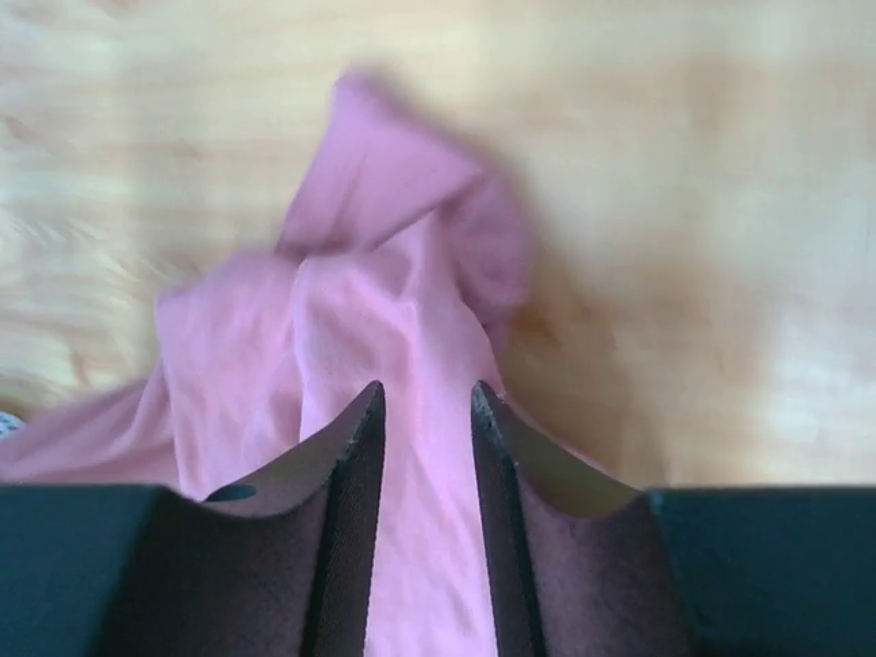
> My fingers vs the cloth @ (251,355): how far apart, left to right in cm? No need to be exact. Spell it out.
nine centimetres left
> How much more must the gripper move forward for its fingers to be level with the cloth @ (251,355) in cm? No need to be exact. Spell it out.
eight centimetres
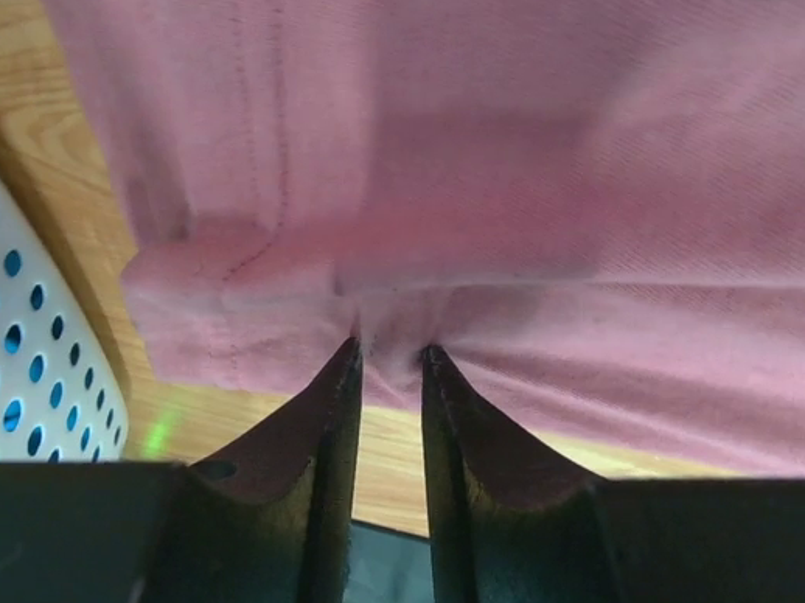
> My fingers vs the pink cloth @ (558,140): how far apart, left to right in cm? No need to be exact. Spell it out.
three centimetres right
